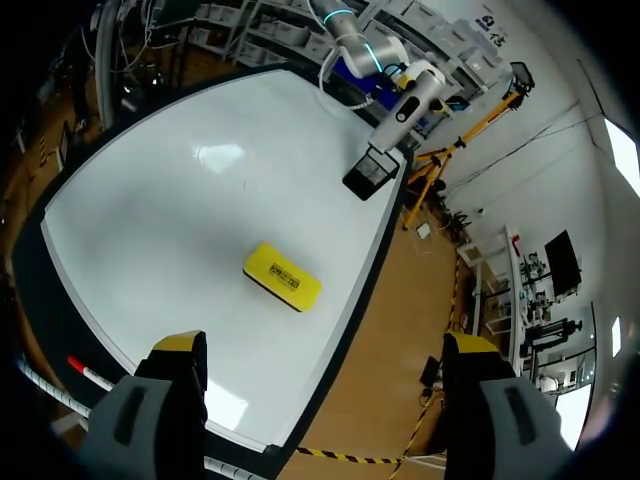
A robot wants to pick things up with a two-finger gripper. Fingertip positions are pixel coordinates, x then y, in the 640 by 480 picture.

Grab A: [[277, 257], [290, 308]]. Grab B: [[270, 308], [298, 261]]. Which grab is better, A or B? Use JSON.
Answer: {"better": "B", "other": "too_narrow"}

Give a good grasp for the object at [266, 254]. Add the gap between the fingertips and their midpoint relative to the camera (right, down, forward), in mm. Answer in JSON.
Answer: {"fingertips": [[267, 304], [294, 260]], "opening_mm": 80, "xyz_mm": [-63, 54, 298]}

